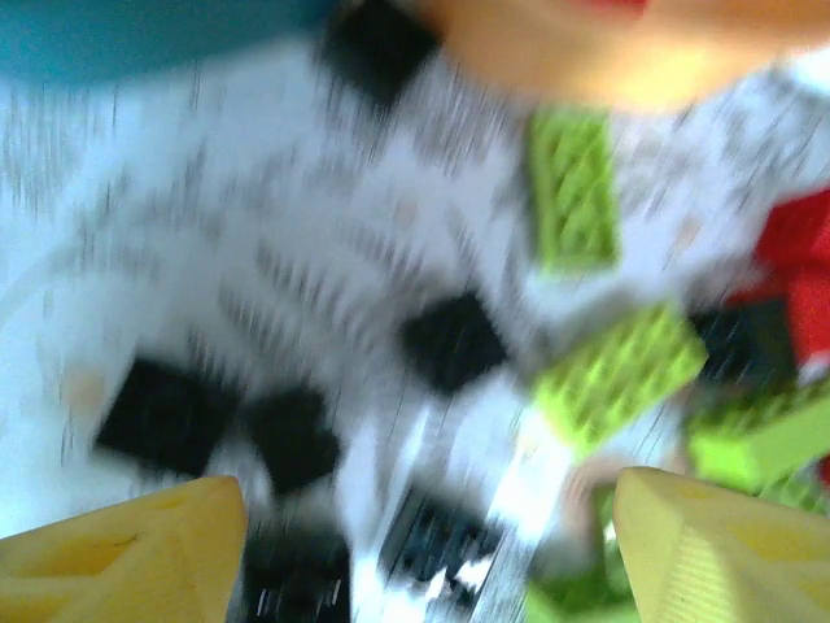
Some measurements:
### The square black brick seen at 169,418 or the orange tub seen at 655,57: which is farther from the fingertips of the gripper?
orange tub

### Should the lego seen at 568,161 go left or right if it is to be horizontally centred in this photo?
left

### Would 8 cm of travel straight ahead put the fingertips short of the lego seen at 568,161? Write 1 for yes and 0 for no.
1

